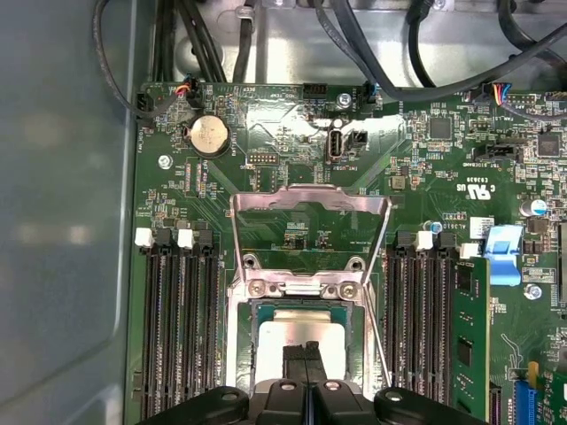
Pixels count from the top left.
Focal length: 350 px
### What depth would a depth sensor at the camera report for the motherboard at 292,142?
It's about 0.187 meters away.

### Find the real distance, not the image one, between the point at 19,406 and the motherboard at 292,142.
Looks like 0.155 meters.

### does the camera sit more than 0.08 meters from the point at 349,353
Yes

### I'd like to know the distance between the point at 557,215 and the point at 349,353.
Roughly 0.132 meters.

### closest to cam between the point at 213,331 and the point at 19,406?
The point at 19,406, it seems.

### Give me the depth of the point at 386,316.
The depth is 0.180 meters.

